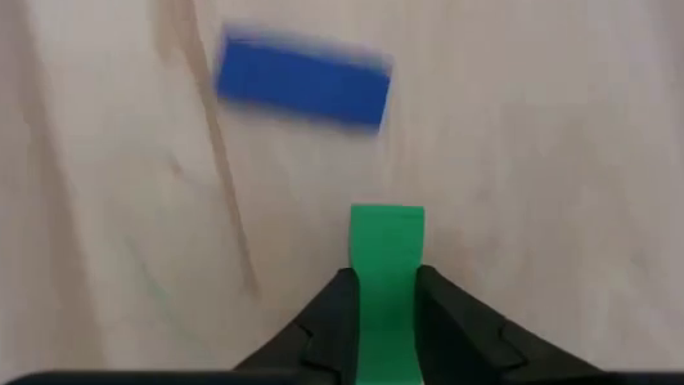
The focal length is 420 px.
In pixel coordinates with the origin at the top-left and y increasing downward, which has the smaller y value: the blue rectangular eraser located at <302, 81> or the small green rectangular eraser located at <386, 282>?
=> the blue rectangular eraser
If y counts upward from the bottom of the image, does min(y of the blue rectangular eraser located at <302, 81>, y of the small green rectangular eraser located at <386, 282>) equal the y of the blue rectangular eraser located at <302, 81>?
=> no
